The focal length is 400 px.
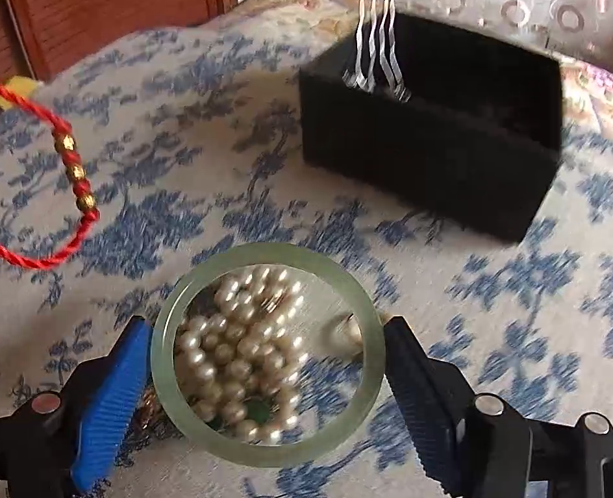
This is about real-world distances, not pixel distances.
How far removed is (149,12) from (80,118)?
0.922 m

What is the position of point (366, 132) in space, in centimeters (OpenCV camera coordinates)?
(2.9, -5.4, 18.1)

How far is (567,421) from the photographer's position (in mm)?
125

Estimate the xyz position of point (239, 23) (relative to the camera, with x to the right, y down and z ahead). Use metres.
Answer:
(-0.175, -0.629, 0.979)

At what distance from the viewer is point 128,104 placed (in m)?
0.272

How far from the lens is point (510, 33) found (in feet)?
5.215

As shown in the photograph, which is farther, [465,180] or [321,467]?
[465,180]

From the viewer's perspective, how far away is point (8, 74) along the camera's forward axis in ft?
2.119

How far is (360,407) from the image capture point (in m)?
0.108

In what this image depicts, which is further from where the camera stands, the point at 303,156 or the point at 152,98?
the point at 152,98

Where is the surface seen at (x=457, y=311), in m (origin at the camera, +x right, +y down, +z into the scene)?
(0.064, 0.027, 0.160)

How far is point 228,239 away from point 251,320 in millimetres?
56

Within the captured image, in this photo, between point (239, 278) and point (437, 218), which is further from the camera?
point (437, 218)

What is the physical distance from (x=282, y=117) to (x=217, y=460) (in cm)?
20.4

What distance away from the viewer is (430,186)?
0.183 m

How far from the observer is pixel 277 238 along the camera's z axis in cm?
18.6

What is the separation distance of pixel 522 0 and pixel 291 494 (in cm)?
210.2

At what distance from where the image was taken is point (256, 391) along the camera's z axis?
12.8cm

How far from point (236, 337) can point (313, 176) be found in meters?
0.108

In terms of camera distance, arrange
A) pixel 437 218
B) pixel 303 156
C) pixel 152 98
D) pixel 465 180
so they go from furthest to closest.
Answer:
pixel 152 98
pixel 303 156
pixel 437 218
pixel 465 180

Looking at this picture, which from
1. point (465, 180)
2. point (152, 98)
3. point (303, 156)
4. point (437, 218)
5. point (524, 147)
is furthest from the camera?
point (152, 98)

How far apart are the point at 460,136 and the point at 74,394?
162 millimetres

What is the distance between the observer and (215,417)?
0.402ft
